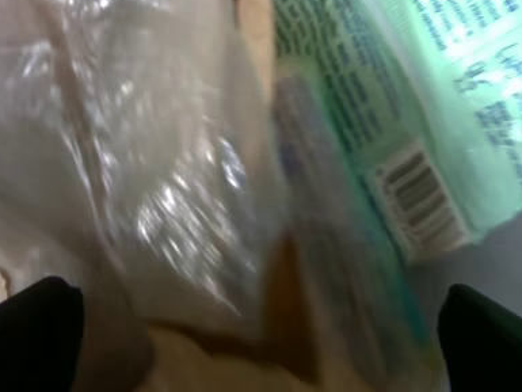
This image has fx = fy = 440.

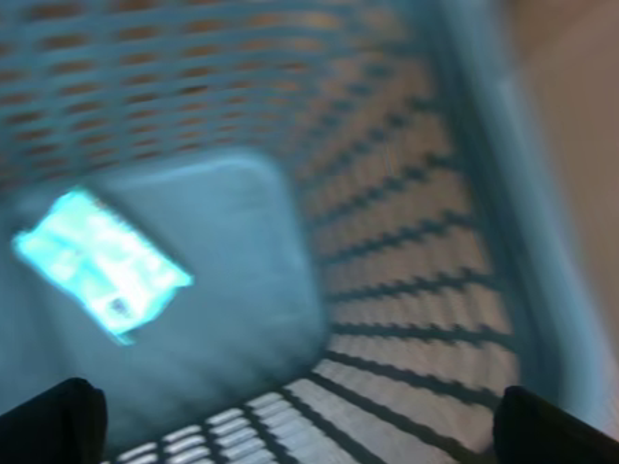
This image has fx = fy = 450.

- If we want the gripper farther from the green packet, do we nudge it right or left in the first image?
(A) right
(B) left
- (B) left
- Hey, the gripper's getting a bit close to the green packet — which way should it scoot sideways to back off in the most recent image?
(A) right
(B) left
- (A) right
